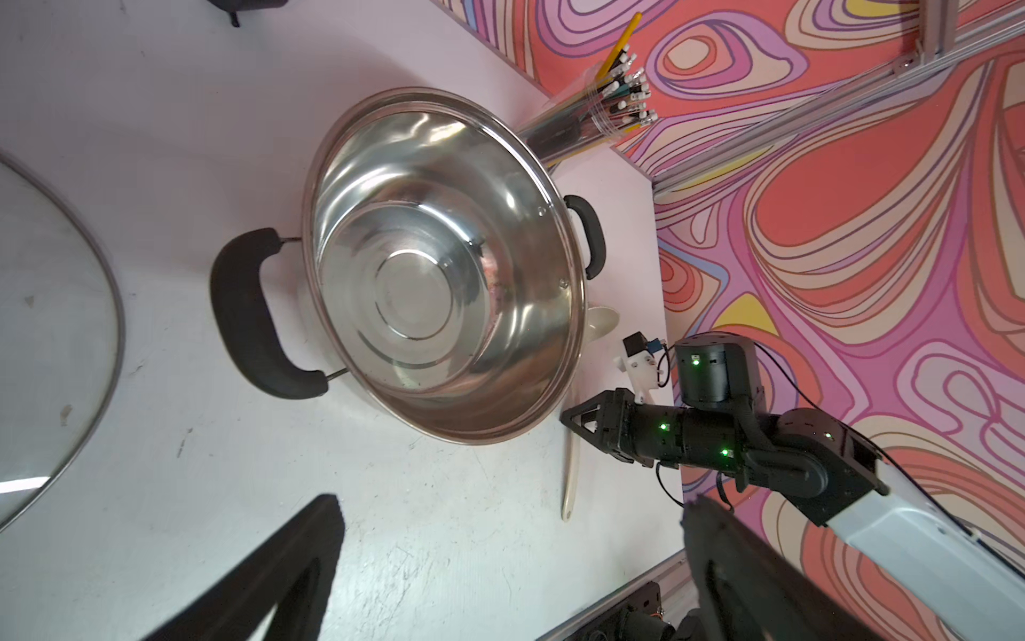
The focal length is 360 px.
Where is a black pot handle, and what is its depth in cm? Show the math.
Location: (265, 366)
Edge pixels: (237, 237), (287, 398)
Apparent size = sqrt((287 - 237)^2 + (398 - 237)^2) = 169 px
True size ≈ 7.6 cm
Distance = focal length * true size / apparent size = 360 * 7.6 / 169 = 16.2 cm
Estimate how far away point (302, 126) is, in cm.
32.1
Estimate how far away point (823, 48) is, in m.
0.581
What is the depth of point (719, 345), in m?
0.343
